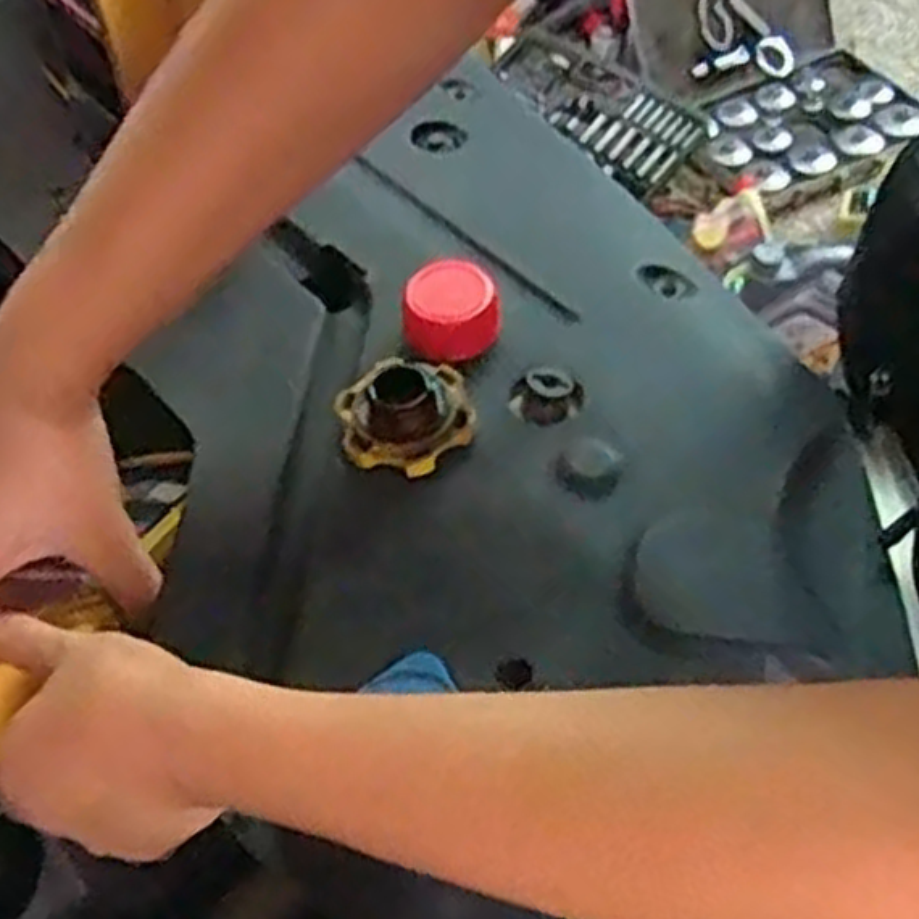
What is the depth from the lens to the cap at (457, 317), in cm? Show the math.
Opposite edges: (451, 256), (451, 365)
Actual size parallel to the image plane ~ 5.2 cm
Apparent size = 365 - 256 = 109 px
Focal length ~ 1100 px
Distance from the camera = focal length * actual size / apparent size = 1100 * 5.2 / 109 = 52.5 cm
